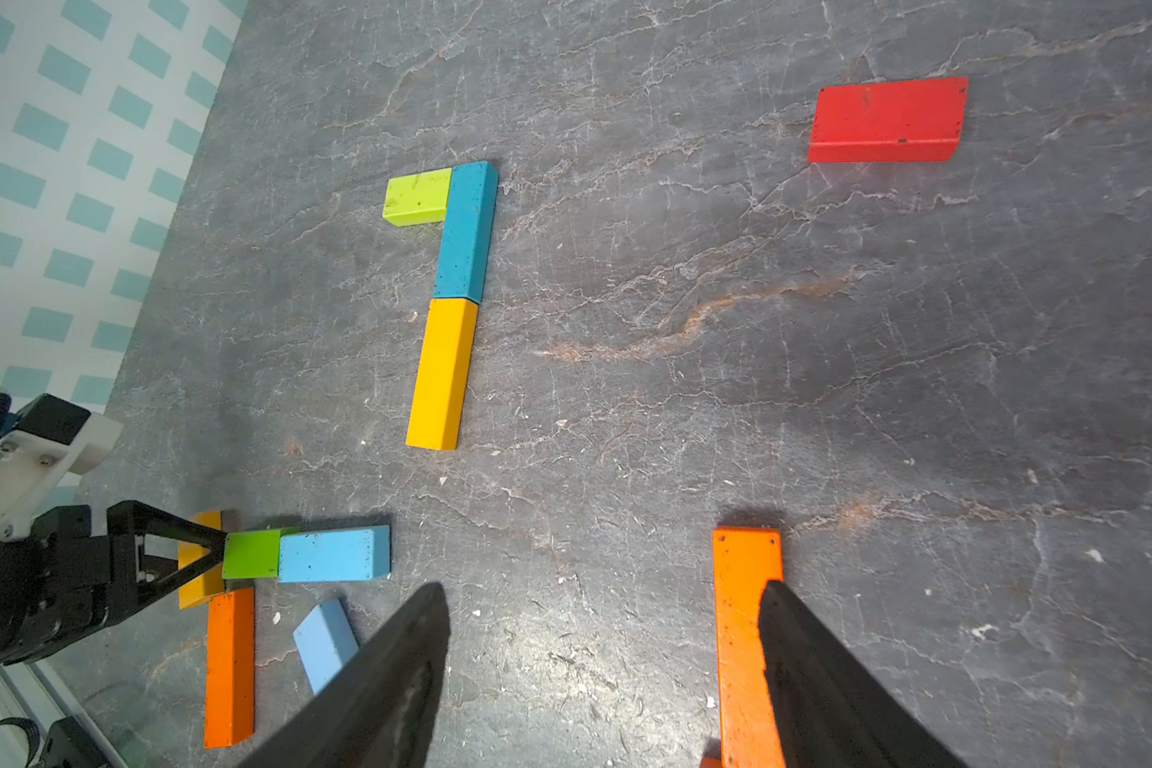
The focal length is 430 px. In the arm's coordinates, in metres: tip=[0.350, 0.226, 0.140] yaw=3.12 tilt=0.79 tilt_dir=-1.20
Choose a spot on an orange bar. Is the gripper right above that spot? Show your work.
Orange bar: at (745, 599)
Where the gripper would land: (701, 549)
Error right in the picture: about 0.020 m
Error up in the picture: about -0.017 m
Picture right, in the arm's axes = (cos(yaw), sin(yaw)) = (cos(3.12), sin(3.12)) = (-1.000, 0.022)
Picture up, in the arm's axes = (-sin(yaw), cos(yaw)) = (-0.022, -1.000)
Move = error right * picture right + error up * picture up = 0.020 * (-1.000, 0.022) + (-0.017) * (-0.022, -1.000) = (-0.020, 0.017) m
New position = tip + move = (0.350, 0.226) + (-0.020, 0.017) = (0.330, 0.243) m
Distance to move = sqrt((-0.020)^2 + 0.017^2) = 0.026 m
Lined up (within 0.02 m)? 0.026 >= 0.02, so no
